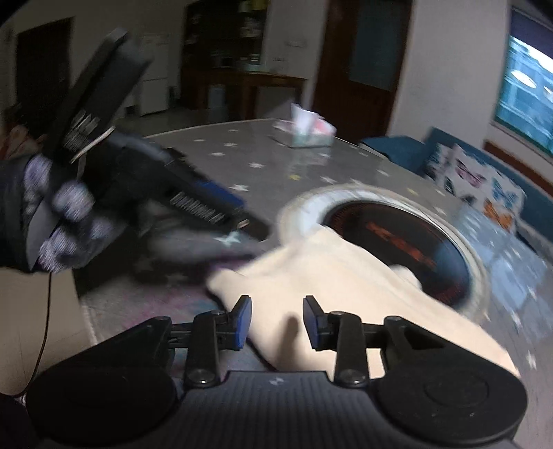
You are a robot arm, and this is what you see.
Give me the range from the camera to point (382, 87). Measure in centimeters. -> 189.8 centimeters
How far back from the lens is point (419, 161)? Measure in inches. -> 57.7 inches
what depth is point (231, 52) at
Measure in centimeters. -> 284.2 centimeters
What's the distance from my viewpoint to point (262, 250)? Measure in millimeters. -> 272 millimeters
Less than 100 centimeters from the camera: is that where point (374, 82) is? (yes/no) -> no
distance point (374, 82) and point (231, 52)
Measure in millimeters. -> 2125 millimeters
